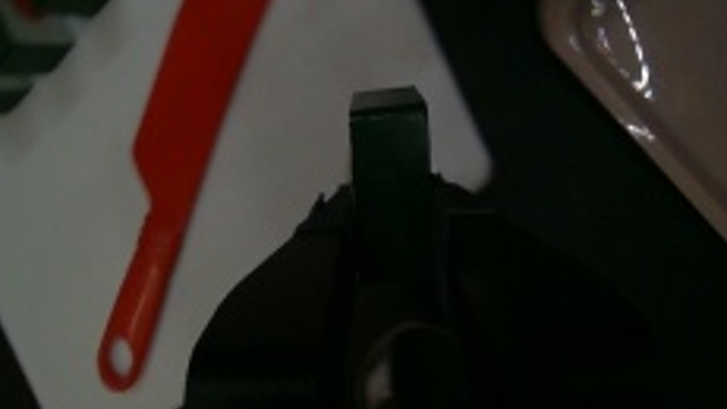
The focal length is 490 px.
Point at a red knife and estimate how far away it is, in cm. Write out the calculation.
Pixel: (196, 111)
Edges: (133, 143), (205, 168)
Size in the image = sqrt((205 - 133)^2 + (168 - 143)^2) = 76 px
Real size ≈ 4.0 cm
Depth = focal length * real size / size in the image = 490 * 4.0 / 76 = 25.8 cm
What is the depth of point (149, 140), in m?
0.25
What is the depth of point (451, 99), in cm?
21.7
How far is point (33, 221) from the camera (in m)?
0.26
